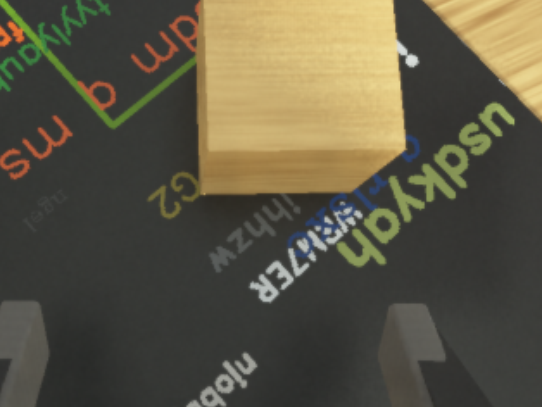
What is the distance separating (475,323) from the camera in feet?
0.560

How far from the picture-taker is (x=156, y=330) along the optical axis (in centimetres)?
15.8

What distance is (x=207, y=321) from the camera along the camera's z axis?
16.0 cm

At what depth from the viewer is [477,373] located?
0.551 feet

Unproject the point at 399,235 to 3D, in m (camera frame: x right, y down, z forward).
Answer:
(0.034, 0.009, 0.172)

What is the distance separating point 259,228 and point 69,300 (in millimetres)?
52

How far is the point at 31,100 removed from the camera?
164 millimetres

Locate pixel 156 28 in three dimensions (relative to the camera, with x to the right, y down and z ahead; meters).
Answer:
(-0.032, -0.049, 0.174)

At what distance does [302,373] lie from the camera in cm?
16.1

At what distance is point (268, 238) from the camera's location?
0.547 ft

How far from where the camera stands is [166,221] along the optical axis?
163 mm

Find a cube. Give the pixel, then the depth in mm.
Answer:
(296,80), 133 mm

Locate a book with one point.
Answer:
[171,307]
